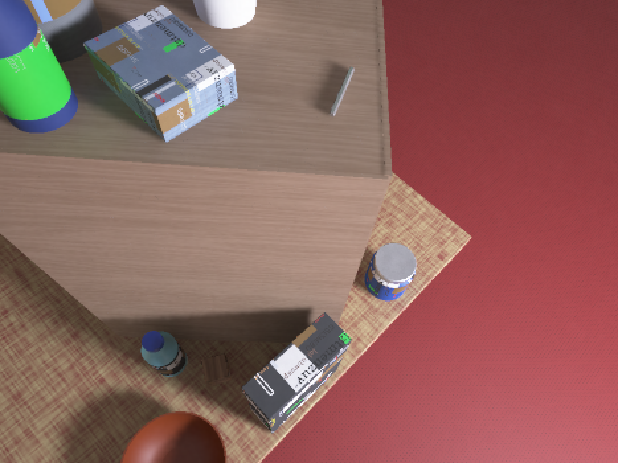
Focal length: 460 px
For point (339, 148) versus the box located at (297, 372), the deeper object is the box located at (297, 372).
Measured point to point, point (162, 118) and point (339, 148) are 14.2 centimeters apart.
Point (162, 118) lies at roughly 36.2 centimeters from the camera.
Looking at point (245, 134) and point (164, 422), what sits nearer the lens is point (245, 134).
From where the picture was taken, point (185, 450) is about 75.3 centimeters away.
